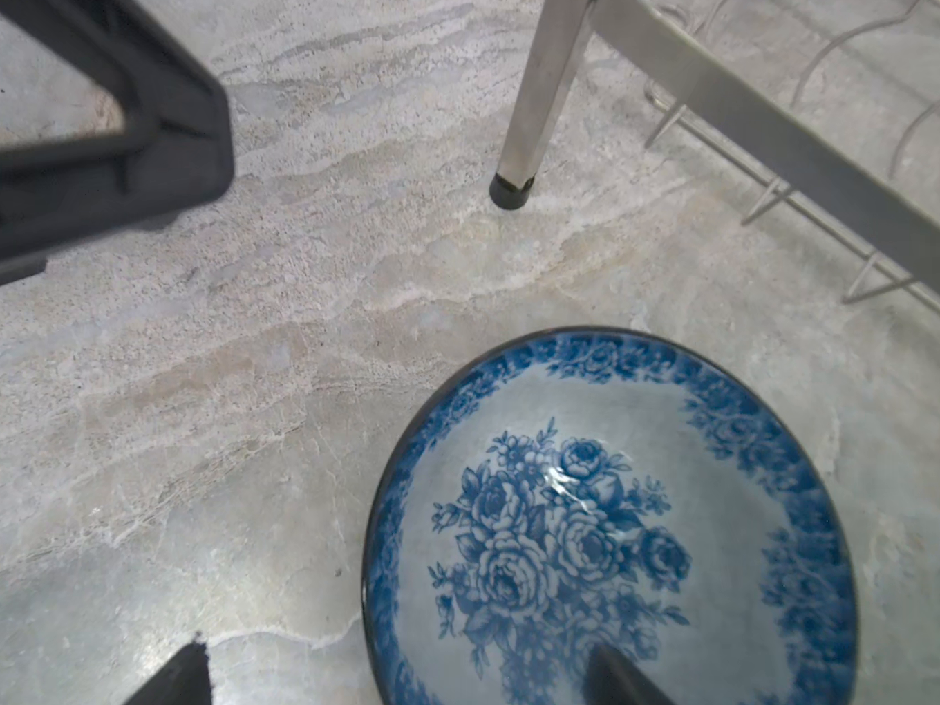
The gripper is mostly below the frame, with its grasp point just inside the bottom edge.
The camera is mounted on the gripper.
What's the along-axis gap between the gripper tips and the blue floral bowl at (x=611, y=564)? Answer: around 52 millimetres
For alignment with the blue floral bowl at (x=611, y=564), what lateral step should the arm take? Answer: 66 millimetres to the right
